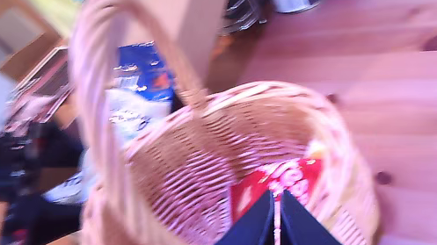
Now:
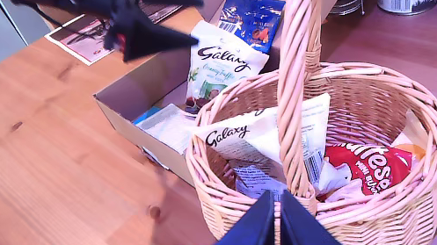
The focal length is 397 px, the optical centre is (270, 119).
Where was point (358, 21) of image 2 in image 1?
[261, 31]
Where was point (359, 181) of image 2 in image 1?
hidden
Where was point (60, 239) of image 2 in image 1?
out of view
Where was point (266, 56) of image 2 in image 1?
[168, 103]
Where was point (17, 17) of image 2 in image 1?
out of view
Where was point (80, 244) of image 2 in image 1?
out of view
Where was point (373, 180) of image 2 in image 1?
hidden
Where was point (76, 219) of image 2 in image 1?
out of view
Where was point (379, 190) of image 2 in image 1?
hidden
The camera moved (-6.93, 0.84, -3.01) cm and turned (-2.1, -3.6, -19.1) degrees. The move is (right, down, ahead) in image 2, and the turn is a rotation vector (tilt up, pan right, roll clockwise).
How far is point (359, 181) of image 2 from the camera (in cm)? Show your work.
In image 1: hidden, so can't triangulate
Depth by eye ≈ 34.7 cm
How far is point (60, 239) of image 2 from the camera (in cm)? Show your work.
In image 1: out of view, so can't triangulate
Depth by eye ≈ 43.4 cm
